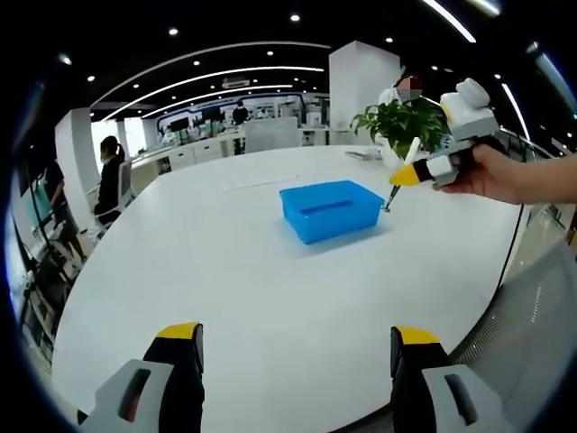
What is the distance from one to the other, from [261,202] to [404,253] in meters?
0.330

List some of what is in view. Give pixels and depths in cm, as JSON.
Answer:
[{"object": "potted plant", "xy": [400, 122], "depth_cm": 52.5}]

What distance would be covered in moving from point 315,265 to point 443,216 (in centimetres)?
37.3

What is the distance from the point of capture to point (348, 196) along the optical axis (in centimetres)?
42.0

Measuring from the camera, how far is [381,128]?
0.614m

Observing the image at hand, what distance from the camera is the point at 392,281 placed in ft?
0.772

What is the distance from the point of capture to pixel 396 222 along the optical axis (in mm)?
358

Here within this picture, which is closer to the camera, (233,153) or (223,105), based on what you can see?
(233,153)

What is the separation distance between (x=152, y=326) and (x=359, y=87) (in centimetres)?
318.7

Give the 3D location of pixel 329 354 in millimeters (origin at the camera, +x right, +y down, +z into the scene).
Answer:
(32, 122, 163)

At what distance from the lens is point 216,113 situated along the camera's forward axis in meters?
3.921

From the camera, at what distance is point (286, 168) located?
0.684 m

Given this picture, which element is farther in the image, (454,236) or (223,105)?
(223,105)

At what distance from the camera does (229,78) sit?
136.26 inches

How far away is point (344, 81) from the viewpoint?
7.505 ft

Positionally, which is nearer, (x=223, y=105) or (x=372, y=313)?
(x=372, y=313)

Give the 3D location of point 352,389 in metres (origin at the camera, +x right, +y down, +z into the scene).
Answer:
(0.051, 0.145, 0.129)

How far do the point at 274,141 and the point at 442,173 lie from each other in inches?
62.70
